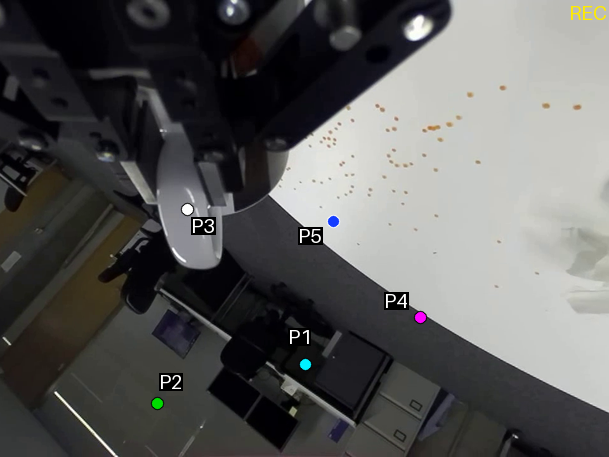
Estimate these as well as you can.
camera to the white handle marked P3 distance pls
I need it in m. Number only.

0.15

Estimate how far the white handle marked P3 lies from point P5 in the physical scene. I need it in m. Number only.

0.52

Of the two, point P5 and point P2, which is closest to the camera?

point P5

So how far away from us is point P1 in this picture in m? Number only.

4.58

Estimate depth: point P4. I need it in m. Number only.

2.91

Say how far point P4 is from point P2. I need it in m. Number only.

3.38

